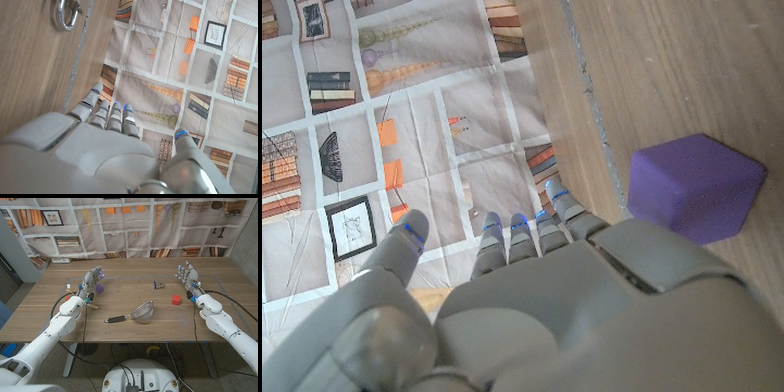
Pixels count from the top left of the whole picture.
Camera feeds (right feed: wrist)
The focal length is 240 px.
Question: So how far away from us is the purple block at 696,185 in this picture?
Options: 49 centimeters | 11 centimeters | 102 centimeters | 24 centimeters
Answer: 11 centimeters

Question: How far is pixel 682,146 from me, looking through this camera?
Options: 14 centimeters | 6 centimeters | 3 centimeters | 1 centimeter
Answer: 14 centimeters

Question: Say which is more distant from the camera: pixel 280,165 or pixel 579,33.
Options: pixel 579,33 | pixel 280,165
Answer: pixel 280,165

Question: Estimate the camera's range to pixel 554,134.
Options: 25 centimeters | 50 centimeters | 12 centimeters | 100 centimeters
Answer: 50 centimeters

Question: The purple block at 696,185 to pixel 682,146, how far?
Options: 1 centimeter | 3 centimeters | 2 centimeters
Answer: 3 centimeters

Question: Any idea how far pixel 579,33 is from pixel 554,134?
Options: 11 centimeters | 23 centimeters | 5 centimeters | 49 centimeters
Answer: 23 centimeters

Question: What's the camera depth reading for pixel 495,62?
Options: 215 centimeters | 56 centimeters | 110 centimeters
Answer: 56 centimeters

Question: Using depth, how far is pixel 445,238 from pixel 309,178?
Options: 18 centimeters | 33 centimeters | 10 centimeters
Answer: 33 centimeters

